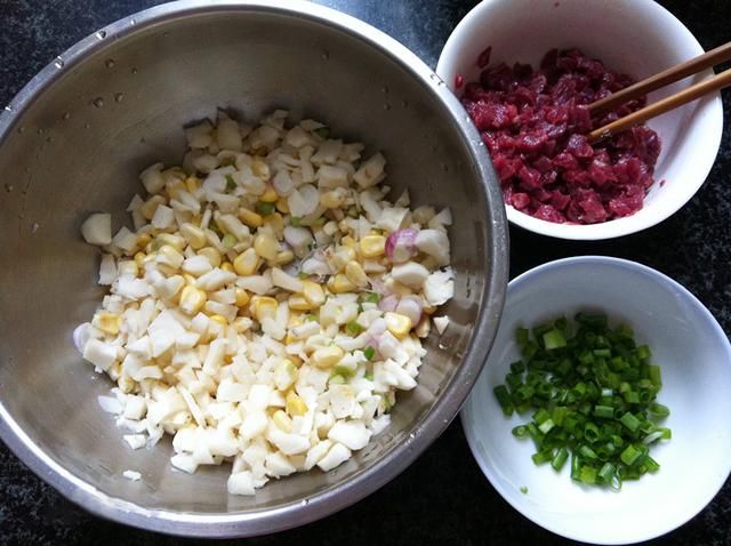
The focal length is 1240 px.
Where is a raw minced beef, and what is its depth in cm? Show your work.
Location: (559, 138)
Edge pixels: (479, 63), (639, 209)
Span in the image = √((639 − 479)² + (209 − 63)²) = 217 px
Physical span ≈ 9.1 cm
Depth = focal length × physical span / span in the image = 1240 × 9.1 / 217 = 52.0 cm
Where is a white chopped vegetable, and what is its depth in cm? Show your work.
Location: (265, 299)
Edge pixels: (125, 474), (382, 155)
Span in the image = √((382 − 125)² + (474 − 155)²) = 410 px
Physical span ≈ 16.8 cm
Depth = focal length × physical span / span in the image = 1240 × 16.8 / 410 = 50.8 cm
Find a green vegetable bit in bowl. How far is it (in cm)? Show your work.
Location: (587, 400)
Edge pixels: (537, 327), (640, 475)
Span in the image = √((640 − 537)² + (475 − 327)²) = 180 px
Physical span ≈ 7.6 cm
Depth = focal length × physical span / span in the image = 1240 × 7.6 / 180 = 52.4 cm
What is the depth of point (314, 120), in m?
0.530
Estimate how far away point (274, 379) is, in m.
0.499
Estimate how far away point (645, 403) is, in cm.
51.9
